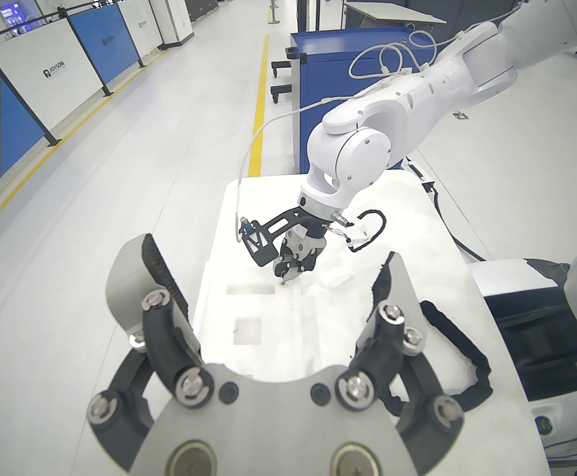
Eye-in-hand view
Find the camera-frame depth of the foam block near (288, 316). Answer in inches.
It's 16.0in away.
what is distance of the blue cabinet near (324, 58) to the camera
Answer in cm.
That's 85.6cm.
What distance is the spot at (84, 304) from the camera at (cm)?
Roughly 115.8cm from the viewpoint.
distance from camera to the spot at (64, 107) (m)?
2.493m.
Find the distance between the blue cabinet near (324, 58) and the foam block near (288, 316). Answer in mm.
Estimated: 1021mm.
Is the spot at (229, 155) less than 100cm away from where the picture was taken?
no
